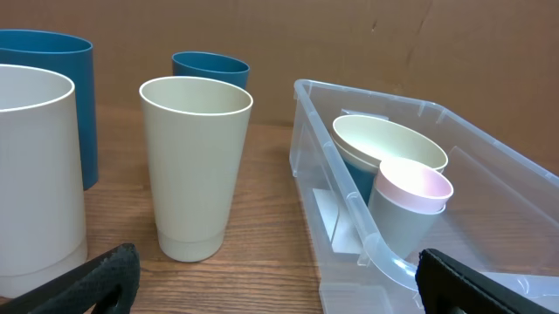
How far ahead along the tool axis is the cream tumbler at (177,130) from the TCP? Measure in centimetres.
11.9
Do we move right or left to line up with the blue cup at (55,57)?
left
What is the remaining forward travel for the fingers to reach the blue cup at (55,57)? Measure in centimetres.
20.0
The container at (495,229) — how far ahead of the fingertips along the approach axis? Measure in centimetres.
21.6
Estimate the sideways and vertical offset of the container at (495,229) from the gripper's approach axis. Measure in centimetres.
27.9 right / 17.2 down
